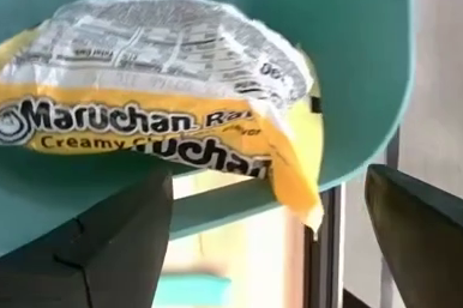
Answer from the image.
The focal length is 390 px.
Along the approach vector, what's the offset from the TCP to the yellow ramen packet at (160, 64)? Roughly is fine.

0.03 m.

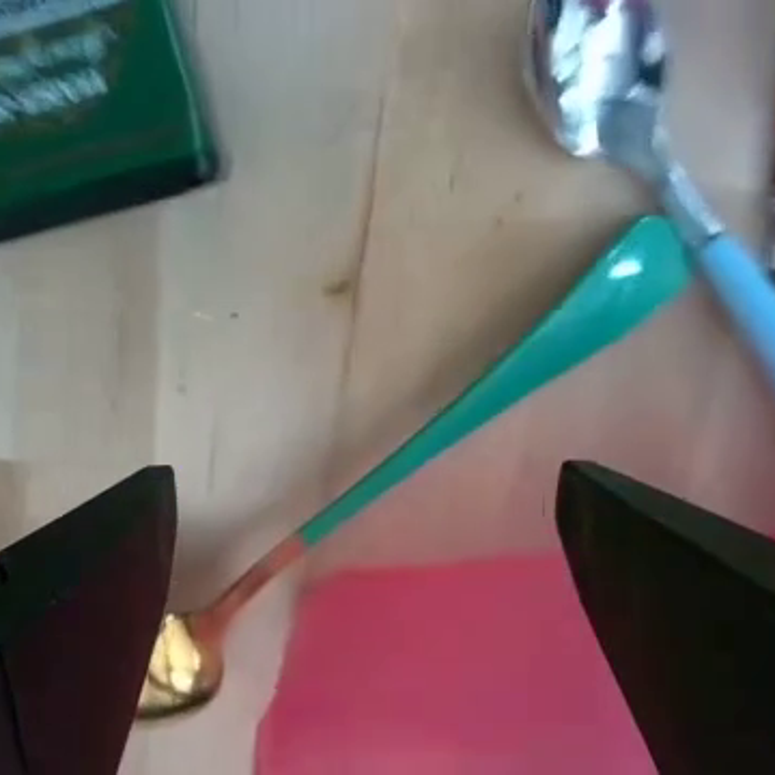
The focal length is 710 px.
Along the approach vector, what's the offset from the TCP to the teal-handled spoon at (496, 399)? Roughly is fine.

0.05 m.

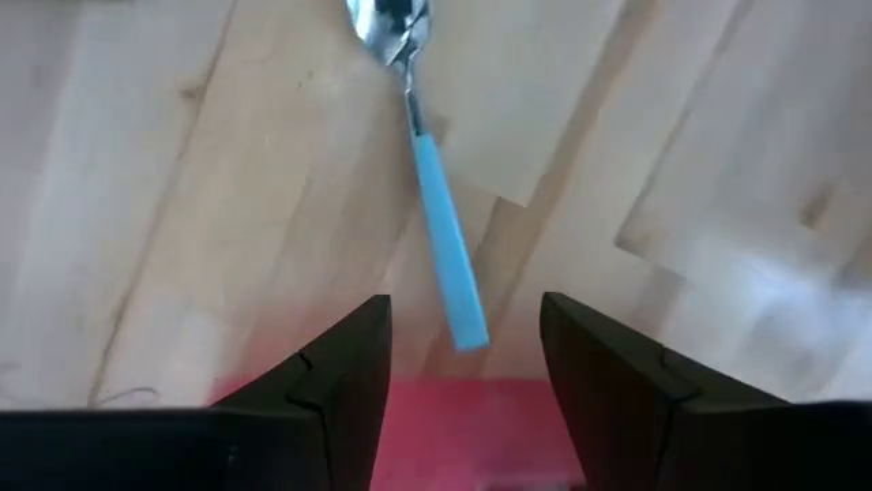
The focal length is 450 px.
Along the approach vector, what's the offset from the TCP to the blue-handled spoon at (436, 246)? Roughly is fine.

0.07 m.

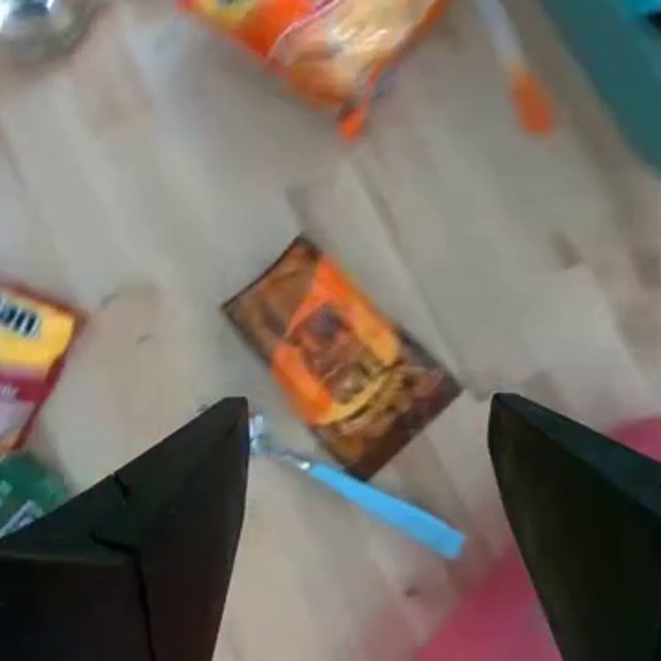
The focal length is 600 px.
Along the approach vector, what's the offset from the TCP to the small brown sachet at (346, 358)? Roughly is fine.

0.20 m.

